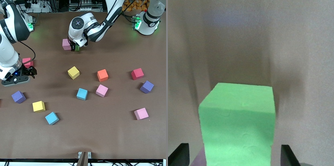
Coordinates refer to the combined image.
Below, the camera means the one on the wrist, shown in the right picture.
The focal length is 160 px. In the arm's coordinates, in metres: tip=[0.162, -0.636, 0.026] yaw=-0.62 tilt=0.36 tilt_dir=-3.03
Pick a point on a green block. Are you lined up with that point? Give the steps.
Green block: pixel (238, 130)
Where the gripper would land: (235, 152)
Offset right in the picture ~ 0.013 m
Offset up in the picture ~ 0.045 m
Picture right, in the arm's axes = (cos(yaw), sin(yaw)) = (cos(-0.62), sin(-0.62)) = (0.814, -0.581)
Picture up, in the arm's axes = (-sin(yaw), cos(yaw)) = (0.581, 0.814)
Move = offset right * picture right + offset up * picture up = 0.013 * (0.814, -0.581) + 0.045 * (0.581, 0.814) = (0.037, 0.029) m
Goal = tip + move = (0.162, -0.636) + (0.037, 0.029) = (0.199, -0.607) m
Length of the move = sqrt(0.037**2 + 0.029**2) = 0.047 m
Lined up (within 0.02 m)? 0.047 >= 0.02, so no
